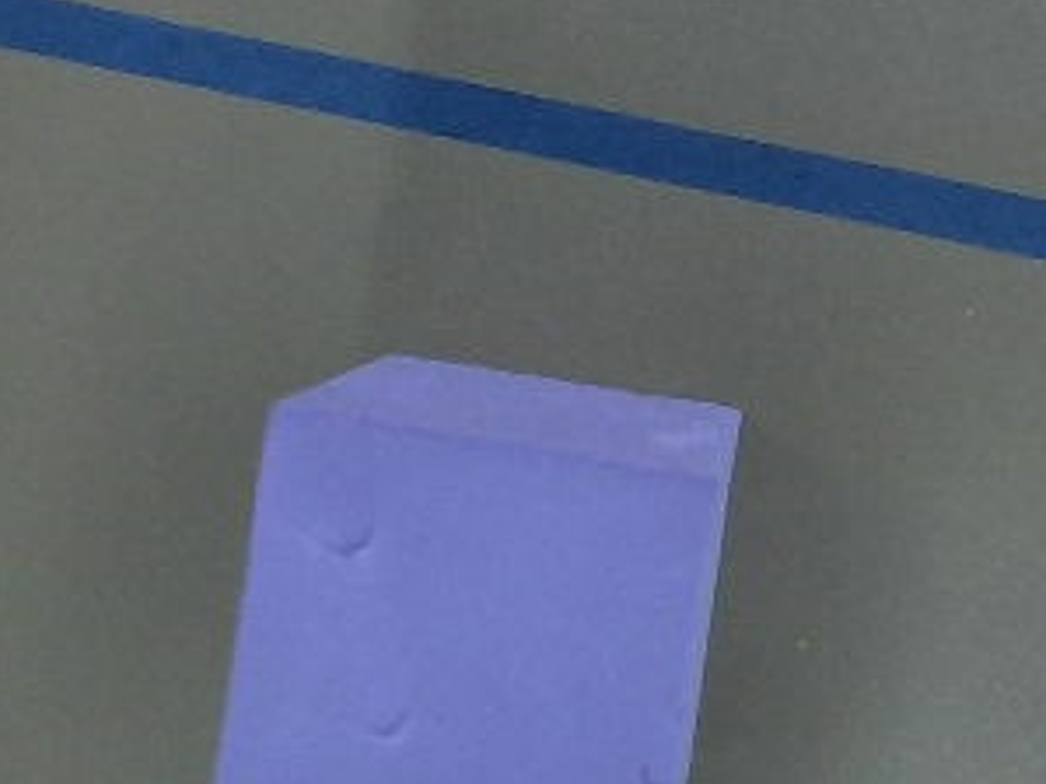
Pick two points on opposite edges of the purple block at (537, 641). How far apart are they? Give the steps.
Actual size: about 6.1 cm
Endpoints: (244, 595), (701, 667)
Apparent size = sqrt((701 - 244)^2 + (667 - 595)^2) = 463 px
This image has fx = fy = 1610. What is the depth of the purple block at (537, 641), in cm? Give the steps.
Depth = focal length * actual size / apparent size = 1610 * 6.1 / 463 = 21.2 cm
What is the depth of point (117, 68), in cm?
27.3
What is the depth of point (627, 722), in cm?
21.3
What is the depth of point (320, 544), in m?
0.214
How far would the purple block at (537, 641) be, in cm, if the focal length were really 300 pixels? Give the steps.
Depth = focal length * actual size / apparent size = 300 * 6.1 / 463 = 4.0 cm
